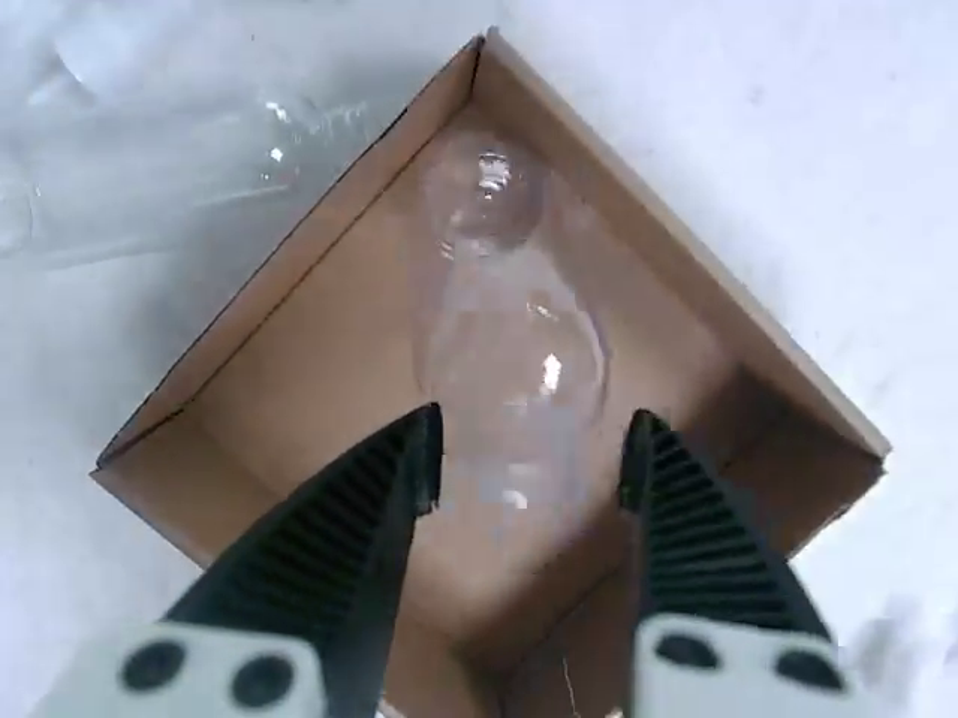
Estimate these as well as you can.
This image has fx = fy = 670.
### Next: overall length of the bottle near (x=511, y=352). Give it in cm. Digits only.
12.5

### What does the bottle near (x=511, y=352) measure across in cm? Digits only.
5.8

### Now find how far the bottle near (x=511, y=352) is from the brown cardboard box near (x=301, y=370). Give it in cm. Digits only.
7.1

